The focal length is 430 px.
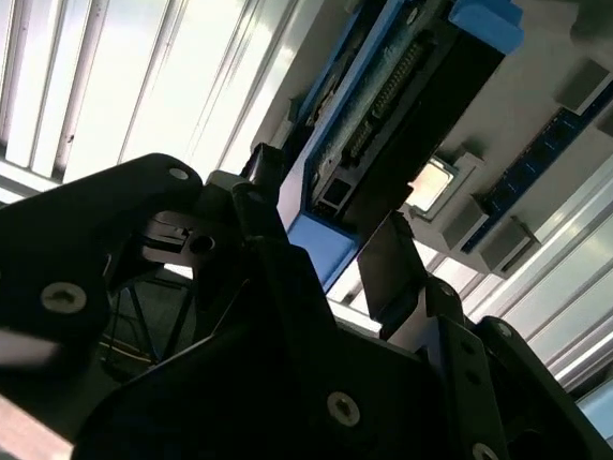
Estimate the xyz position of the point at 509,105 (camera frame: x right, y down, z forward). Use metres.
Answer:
(0.123, -0.076, 0.258)

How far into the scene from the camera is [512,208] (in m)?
0.297

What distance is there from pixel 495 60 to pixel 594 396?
38.1cm

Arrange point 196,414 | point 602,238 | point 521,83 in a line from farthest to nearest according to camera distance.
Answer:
point 602,238 > point 521,83 > point 196,414

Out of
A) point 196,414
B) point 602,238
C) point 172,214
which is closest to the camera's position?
point 196,414

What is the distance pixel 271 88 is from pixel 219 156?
0.059 meters

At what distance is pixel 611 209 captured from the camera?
0.306 metres

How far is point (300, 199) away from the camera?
0.132 metres

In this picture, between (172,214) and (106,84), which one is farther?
(106,84)

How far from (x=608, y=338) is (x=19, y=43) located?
500 mm

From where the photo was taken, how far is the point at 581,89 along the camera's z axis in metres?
0.241

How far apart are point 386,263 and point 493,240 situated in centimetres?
20.4

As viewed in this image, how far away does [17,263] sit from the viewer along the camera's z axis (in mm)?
63

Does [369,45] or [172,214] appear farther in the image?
[369,45]

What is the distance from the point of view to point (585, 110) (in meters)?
0.241

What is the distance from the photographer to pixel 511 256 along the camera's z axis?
292 mm

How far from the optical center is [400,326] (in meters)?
0.118

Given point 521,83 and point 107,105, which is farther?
point 107,105

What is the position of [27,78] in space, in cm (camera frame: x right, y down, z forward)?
(-17.7, -9.6, 26.3)

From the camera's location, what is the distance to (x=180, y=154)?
289 mm

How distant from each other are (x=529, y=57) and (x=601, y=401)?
30.4 cm

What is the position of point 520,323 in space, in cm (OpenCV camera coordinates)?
(18.3, 8.0, 36.6)
